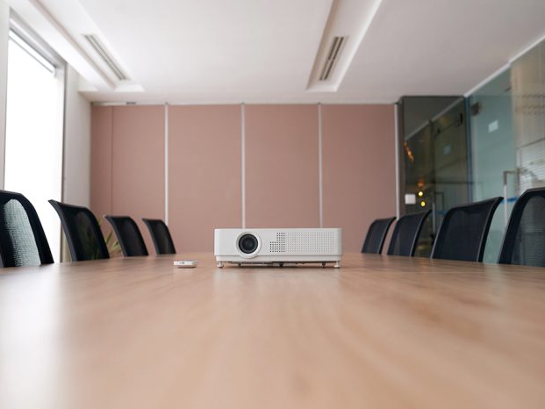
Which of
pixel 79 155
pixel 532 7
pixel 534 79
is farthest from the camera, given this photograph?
pixel 79 155

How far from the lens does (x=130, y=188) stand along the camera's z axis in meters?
6.96

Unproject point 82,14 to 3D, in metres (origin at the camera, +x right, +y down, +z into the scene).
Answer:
(-1.87, -1.87, 4.55)

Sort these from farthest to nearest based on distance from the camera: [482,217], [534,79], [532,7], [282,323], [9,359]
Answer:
[534,79]
[532,7]
[482,217]
[282,323]
[9,359]

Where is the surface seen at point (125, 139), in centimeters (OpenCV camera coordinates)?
(-222, -99, 702)

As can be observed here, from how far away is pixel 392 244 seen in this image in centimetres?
405

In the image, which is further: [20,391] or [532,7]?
[532,7]

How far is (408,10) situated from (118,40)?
2.95 meters

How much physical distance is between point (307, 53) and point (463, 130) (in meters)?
2.87

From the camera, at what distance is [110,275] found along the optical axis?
3.62ft

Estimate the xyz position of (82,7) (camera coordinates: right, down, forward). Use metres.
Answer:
(-1.79, -1.85, 4.35)

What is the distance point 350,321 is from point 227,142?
6731mm

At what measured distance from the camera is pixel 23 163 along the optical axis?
539 centimetres

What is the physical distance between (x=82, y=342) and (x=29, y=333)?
6 cm

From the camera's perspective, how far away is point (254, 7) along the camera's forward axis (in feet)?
13.5

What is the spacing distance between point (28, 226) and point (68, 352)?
2131mm

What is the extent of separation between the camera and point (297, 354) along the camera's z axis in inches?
10.8

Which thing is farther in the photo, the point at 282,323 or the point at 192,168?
the point at 192,168

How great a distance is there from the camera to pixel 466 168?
6.58m

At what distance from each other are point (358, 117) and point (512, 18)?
9.28ft

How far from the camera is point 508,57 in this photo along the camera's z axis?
536 centimetres

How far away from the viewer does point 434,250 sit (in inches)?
109
